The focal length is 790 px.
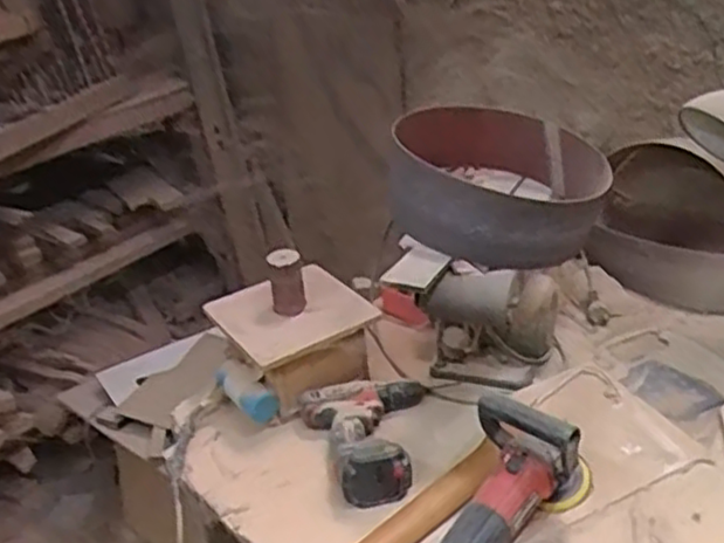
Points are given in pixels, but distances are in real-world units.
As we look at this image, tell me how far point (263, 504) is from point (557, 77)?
90.7 centimetres

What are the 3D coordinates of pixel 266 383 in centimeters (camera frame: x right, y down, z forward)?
(-13.4, 15.7, 112.4)

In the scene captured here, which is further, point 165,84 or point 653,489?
point 165,84

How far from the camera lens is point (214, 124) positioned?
2156 mm

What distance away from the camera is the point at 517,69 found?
148.7cm

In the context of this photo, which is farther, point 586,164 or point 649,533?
point 586,164

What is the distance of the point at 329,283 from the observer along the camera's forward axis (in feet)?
4.007

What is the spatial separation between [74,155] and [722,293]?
1447mm

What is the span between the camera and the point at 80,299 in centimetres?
204.4

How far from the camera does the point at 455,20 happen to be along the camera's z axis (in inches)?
58.18

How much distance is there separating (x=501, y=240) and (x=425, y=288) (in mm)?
107

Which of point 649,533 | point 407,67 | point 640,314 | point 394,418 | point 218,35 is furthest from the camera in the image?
point 218,35

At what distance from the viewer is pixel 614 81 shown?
1381 mm

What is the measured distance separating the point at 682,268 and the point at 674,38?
1.284ft

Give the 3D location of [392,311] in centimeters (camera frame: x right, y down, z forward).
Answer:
(5.3, 7.0, 137.5)

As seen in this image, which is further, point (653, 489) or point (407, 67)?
point (407, 67)

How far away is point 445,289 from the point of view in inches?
38.19

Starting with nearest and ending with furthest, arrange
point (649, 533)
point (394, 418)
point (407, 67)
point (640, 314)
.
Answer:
1. point (649, 533)
2. point (394, 418)
3. point (640, 314)
4. point (407, 67)

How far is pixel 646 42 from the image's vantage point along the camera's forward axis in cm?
132.0

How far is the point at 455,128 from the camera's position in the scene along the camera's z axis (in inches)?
46.30

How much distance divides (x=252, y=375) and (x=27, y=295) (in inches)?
39.42

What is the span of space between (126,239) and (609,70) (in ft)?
4.360

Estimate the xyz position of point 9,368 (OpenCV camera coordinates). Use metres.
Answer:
(-0.861, 0.237, 2.009)
